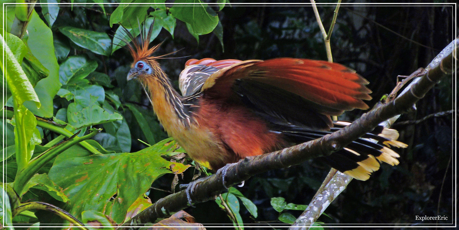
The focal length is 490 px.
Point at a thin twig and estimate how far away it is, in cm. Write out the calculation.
Location: (389, 29)
Opposite edges: (343, 8), (439, 50)
Apparent size = sqrt((439 - 343)^2 + (50 - 8)^2) = 105 px
True size ≈ 28.3 cm
Distance = focal length * true size / apparent size = 490 * 28.3 / 105 = 132.1 cm
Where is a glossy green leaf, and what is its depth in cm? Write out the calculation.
Location: (108, 179)
Opposite edges: (52, 180), (188, 165)
Apparent size = sqrt((188 - 52)^2 + (180 - 165)^2) = 137 px
True size ≈ 30.3 cm
Distance = focal length * true size / apparent size = 490 * 30.3 / 137 = 108.4 cm
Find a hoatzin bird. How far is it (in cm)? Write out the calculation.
Location: (259, 108)
Opposite edges: (128, 78), (397, 134)
Apparent size = sqrt((397 - 128)^2 + (134 - 78)^2) = 275 px
True size ≈ 57.0 cm
Distance = focal length * true size / apparent size = 490 * 57.0 / 275 = 101.6 cm
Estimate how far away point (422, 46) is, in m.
1.24
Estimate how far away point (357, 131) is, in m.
0.74
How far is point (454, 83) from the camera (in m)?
1.13
